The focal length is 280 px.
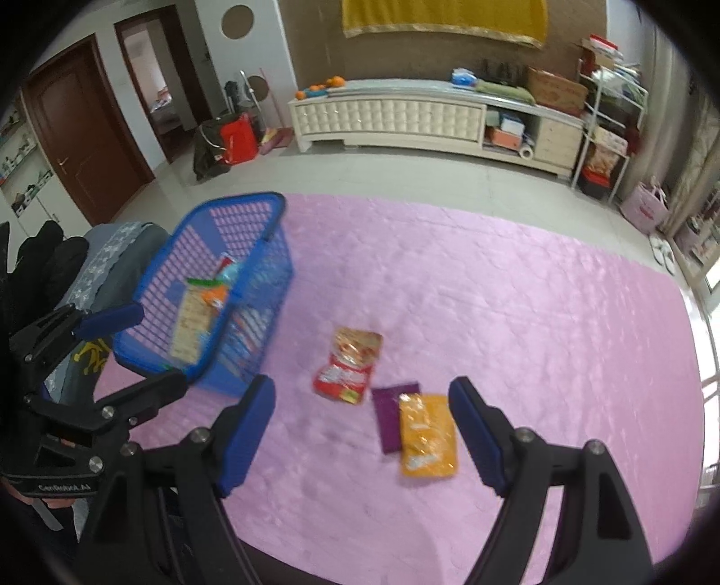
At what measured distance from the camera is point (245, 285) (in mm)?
245

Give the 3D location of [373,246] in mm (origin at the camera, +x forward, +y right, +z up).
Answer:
(413, 19, 89)

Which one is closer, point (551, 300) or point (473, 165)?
point (551, 300)

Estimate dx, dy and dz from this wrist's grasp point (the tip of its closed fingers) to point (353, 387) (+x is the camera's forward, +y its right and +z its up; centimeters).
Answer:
(16.5, -1.0, -5.4)

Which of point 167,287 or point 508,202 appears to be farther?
point 508,202

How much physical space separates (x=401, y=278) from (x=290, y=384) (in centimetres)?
20.0

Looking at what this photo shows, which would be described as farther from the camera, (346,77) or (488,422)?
(346,77)

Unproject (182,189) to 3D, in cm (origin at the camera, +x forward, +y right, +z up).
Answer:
(163.0, -134.5, 87.5)

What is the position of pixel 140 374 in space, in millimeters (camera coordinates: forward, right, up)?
(199, -215, -67)

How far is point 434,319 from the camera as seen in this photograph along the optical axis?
33.3 centimetres

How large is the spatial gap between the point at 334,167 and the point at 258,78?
1.028m

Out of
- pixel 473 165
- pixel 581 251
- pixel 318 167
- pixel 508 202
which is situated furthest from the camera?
pixel 318 167

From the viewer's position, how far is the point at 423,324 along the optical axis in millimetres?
332

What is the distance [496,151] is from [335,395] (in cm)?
150.5

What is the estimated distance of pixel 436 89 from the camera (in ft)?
3.374

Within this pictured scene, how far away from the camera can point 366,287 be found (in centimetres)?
37.3

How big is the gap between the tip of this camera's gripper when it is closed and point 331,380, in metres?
0.181

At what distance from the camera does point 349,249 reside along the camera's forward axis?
0.415m

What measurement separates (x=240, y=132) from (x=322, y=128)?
1.957 ft

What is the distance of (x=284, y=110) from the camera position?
158.2cm

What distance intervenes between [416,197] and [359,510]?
3.851 feet

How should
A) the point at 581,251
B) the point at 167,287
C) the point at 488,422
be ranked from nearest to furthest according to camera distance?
the point at 488,422 → the point at 167,287 → the point at 581,251

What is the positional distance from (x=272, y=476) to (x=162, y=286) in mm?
275

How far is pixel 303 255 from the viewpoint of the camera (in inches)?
16.60

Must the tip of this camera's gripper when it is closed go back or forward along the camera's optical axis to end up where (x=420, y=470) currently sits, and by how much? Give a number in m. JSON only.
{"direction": "forward", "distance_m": 0.095}

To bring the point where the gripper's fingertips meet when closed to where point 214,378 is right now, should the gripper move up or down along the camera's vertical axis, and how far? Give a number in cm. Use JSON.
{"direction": "down", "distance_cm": 3.2}

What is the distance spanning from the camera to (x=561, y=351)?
0.928ft
